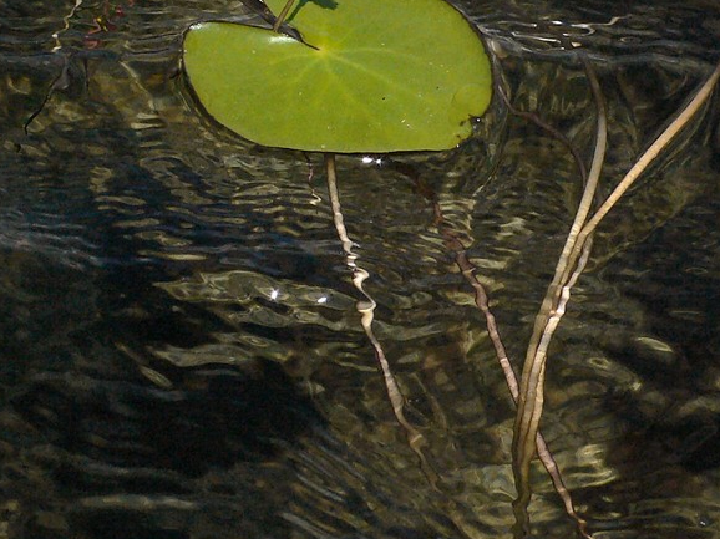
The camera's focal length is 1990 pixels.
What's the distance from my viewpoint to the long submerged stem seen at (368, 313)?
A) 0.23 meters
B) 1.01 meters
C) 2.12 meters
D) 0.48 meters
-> D
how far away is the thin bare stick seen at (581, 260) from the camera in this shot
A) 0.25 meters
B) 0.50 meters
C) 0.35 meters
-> B
